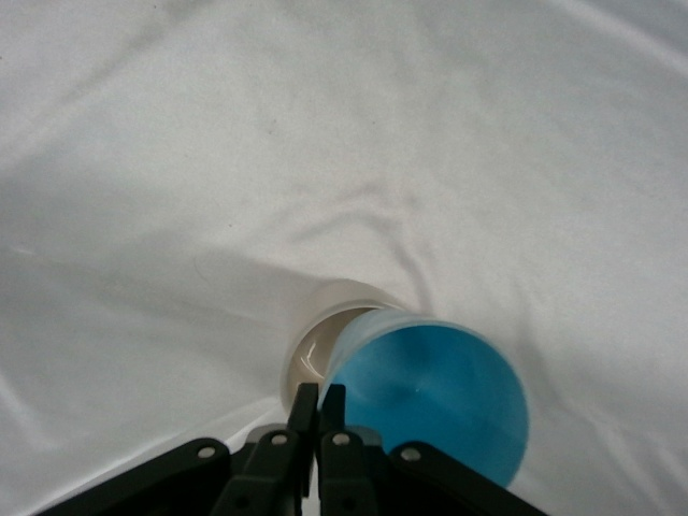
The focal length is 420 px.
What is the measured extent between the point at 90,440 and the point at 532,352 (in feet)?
1.130

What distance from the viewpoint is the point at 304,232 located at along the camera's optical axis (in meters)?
0.302

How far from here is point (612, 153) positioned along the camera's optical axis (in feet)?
1.051

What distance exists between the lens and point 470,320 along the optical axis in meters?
0.325

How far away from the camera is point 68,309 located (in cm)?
29.0

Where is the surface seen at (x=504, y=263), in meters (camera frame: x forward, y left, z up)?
(0.322, -0.122, -0.001)

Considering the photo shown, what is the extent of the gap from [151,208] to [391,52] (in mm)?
200

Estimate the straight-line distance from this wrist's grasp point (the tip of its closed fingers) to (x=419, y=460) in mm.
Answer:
65

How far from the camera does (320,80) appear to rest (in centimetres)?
28.9

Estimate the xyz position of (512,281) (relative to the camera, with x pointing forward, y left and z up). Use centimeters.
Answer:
(32.5, -12.9, -1.4)

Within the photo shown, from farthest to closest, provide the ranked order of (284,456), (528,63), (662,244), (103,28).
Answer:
(662,244)
(528,63)
(103,28)
(284,456)

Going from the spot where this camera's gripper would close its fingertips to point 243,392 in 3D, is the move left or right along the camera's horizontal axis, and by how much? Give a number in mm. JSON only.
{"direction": "left", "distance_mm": 68}

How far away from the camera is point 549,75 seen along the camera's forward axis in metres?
0.307

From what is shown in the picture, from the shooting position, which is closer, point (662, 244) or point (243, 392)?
point (243, 392)

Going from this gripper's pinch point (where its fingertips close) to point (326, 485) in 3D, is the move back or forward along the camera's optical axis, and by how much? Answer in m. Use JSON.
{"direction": "back", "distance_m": 0.073}

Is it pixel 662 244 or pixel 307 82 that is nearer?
pixel 307 82

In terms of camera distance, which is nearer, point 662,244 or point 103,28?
point 103,28

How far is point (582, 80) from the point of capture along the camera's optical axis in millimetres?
310

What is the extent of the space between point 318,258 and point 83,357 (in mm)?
182

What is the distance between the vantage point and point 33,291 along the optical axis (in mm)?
285

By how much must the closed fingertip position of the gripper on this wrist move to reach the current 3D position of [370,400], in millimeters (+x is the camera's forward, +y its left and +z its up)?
(63, -23, -13)

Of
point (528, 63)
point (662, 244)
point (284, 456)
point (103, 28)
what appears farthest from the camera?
point (662, 244)

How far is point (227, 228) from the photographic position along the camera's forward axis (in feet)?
0.967

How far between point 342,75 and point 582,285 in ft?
0.808

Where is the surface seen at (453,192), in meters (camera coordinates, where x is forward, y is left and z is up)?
(0.310, -0.079, 0.052)

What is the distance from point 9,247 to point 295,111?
0.706 feet

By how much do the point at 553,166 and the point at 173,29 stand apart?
28.7 centimetres
